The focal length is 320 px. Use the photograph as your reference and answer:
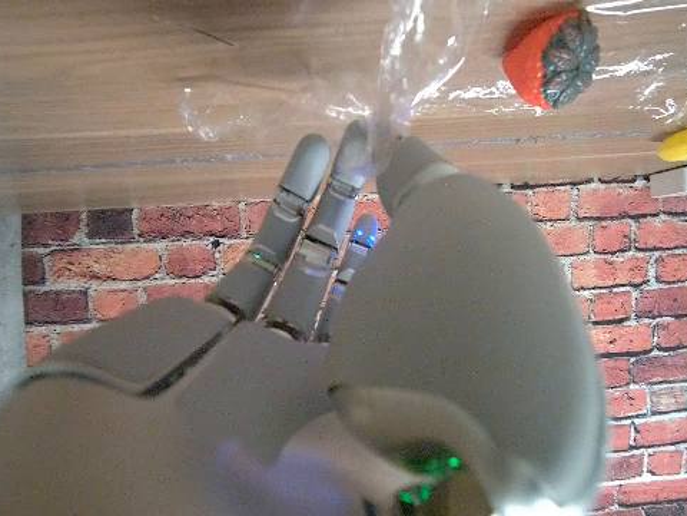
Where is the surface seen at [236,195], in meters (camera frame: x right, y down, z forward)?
(-0.183, -0.099, 0.566)

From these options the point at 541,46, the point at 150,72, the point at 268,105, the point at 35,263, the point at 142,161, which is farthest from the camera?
the point at 35,263

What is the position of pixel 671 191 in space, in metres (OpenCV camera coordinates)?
(0.646, -0.120, 0.595)

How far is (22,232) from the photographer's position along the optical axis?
62.5 cm

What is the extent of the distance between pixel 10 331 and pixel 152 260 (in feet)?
0.922

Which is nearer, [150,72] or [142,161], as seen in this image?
[150,72]

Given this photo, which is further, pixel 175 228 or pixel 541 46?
pixel 175 228

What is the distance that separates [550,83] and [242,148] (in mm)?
274

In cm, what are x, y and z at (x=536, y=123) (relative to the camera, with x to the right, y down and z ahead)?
(19.6, -12.5, 31.7)

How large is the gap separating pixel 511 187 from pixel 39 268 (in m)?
0.927

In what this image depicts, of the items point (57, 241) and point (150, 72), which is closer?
point (150, 72)

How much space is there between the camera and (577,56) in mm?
162

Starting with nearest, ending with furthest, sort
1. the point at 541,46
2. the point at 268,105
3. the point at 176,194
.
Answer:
the point at 541,46 → the point at 268,105 → the point at 176,194

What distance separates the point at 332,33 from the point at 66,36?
0.131 m

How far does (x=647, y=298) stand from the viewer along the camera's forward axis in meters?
0.659

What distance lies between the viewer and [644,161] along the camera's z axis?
0.518 metres

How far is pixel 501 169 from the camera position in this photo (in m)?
0.520

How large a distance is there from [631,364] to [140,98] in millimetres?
948

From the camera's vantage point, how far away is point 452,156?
0.426m

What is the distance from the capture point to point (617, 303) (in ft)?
2.156

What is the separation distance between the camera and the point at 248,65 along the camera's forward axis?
198 millimetres

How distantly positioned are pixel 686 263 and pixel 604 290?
19.7cm

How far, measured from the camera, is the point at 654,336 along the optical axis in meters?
0.664
